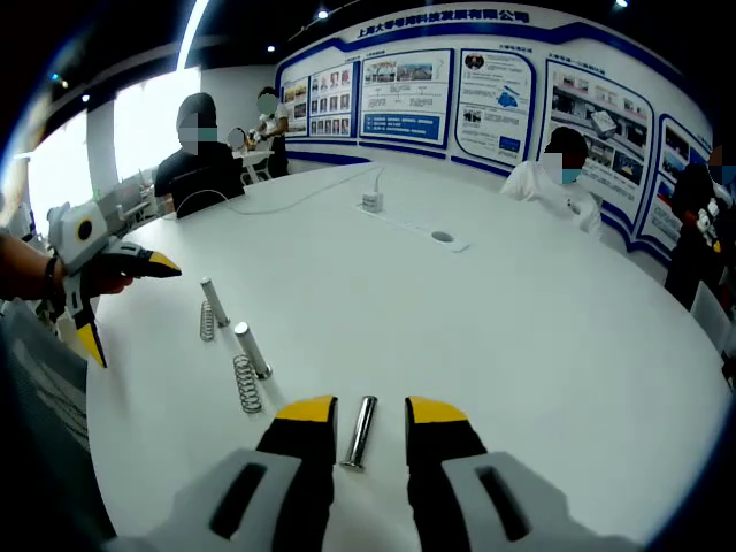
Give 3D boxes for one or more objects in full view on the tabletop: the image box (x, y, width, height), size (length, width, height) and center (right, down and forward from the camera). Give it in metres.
metal pin: [235, 322, 38, 57], [0.013, 0.009, 0.057], [-0.087, 0.060, 0.166] m

